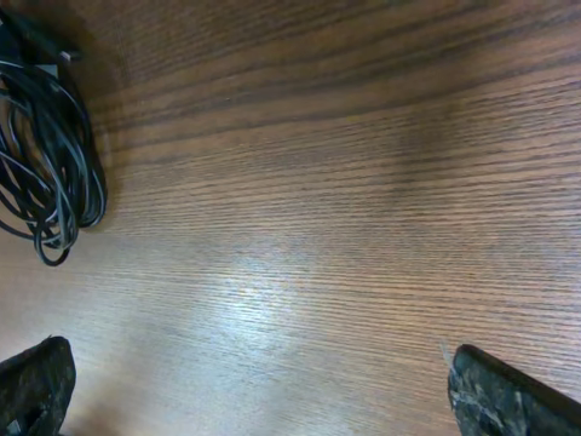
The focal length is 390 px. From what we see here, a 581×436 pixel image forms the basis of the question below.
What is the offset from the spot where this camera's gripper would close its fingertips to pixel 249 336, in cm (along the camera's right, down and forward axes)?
(-1.5, 2.8, 11.3)

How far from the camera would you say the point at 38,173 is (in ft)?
0.747

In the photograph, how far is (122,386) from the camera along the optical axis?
31.7cm

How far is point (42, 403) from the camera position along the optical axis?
0.079m

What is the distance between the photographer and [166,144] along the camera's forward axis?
0.588 feet

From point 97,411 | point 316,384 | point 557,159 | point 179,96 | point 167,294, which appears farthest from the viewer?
point 97,411

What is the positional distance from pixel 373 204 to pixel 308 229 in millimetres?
30

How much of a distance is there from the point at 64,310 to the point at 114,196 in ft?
0.517

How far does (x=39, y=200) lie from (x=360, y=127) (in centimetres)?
20.9

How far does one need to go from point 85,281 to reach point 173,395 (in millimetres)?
104

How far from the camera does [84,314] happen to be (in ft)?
0.974

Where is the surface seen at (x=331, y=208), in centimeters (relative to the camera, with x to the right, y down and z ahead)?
(1.5, -0.3, 15.2)

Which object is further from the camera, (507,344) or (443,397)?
(443,397)

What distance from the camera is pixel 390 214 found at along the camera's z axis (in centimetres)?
14.1

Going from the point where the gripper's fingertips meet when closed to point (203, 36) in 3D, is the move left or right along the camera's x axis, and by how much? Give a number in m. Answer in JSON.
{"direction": "left", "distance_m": 0.027}

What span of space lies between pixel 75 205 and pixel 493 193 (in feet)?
0.648

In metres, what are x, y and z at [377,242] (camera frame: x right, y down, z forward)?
(0.032, 0.009, 0.149)

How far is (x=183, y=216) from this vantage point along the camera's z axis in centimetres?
19.4

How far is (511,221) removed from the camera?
0.405 ft

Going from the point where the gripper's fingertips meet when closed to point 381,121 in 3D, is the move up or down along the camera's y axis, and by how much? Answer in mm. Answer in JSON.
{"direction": "up", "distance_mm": 66}

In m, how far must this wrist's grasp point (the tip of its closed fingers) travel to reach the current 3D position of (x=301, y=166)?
0.078

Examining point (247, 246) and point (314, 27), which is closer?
point (314, 27)

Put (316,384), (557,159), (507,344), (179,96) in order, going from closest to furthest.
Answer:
(557,159) < (507,344) < (179,96) < (316,384)

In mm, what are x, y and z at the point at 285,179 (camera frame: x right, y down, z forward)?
(-2, -15, 156)

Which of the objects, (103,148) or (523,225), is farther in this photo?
(103,148)

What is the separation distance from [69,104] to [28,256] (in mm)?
175

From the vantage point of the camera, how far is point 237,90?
149 millimetres
